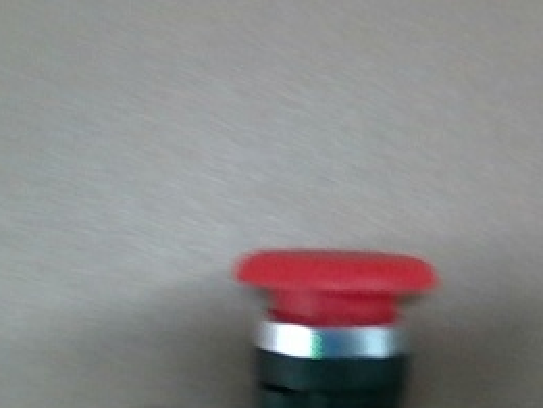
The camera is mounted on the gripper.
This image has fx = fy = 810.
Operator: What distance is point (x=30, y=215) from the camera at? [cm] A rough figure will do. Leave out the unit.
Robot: 19
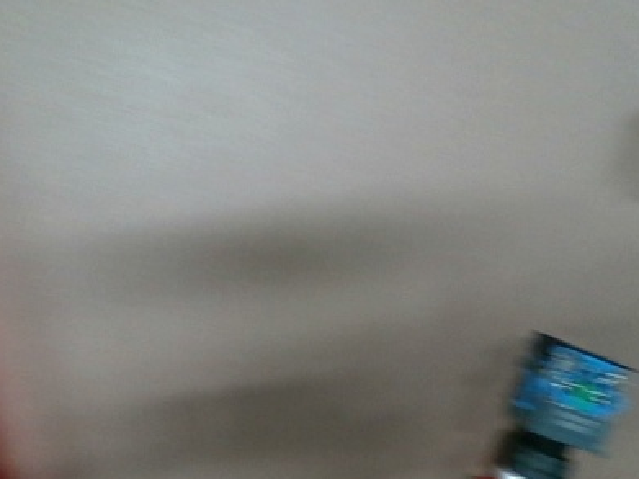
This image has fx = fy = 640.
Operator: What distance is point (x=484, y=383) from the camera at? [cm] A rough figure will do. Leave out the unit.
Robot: 28
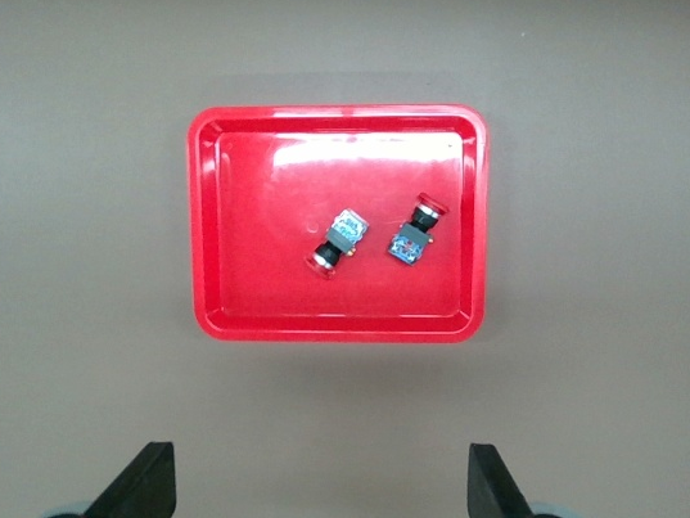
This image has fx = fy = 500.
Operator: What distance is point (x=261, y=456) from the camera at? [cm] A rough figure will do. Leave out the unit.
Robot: 62
